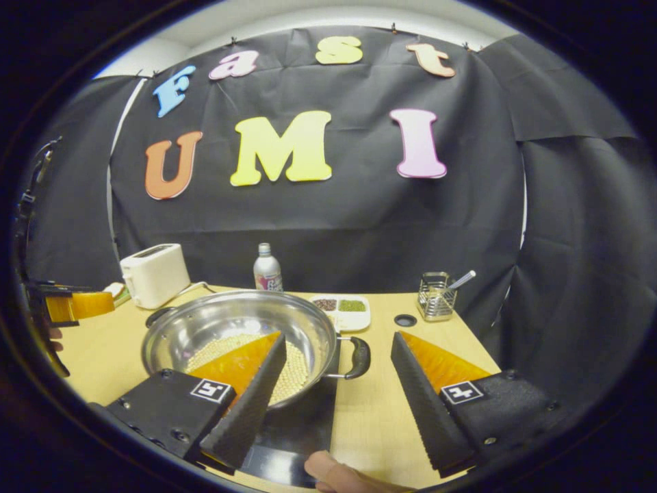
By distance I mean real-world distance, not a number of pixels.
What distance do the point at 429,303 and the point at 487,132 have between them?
737 mm

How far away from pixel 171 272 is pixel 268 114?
0.723 m

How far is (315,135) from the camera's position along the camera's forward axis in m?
0.673

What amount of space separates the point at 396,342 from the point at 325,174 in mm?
661

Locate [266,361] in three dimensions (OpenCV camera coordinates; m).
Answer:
(-0.034, 0.070, 0.100)

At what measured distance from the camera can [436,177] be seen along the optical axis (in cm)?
61.4

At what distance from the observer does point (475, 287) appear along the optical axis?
666mm

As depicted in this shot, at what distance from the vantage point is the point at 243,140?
686 millimetres

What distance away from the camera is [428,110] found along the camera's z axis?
0.574 m

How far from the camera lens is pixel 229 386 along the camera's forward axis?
6.6 centimetres

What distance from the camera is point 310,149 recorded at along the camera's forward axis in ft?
2.245

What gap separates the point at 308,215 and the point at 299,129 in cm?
36.1

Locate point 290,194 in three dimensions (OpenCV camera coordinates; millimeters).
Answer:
(-129, -197, 713)

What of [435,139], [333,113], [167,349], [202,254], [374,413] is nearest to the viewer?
[374,413]

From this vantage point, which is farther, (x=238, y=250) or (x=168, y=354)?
(x=238, y=250)

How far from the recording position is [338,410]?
8.56 inches

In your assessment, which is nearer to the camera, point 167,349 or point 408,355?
point 408,355

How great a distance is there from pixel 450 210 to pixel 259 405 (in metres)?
0.743

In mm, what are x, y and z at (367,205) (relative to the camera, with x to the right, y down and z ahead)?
(122, -147, 679)

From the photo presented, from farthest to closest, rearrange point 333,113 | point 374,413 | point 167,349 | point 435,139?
point 333,113
point 435,139
point 167,349
point 374,413

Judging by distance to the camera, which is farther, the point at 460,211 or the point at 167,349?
the point at 460,211

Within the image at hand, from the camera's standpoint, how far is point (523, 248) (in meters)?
0.572

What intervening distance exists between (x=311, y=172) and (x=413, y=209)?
14.23 inches
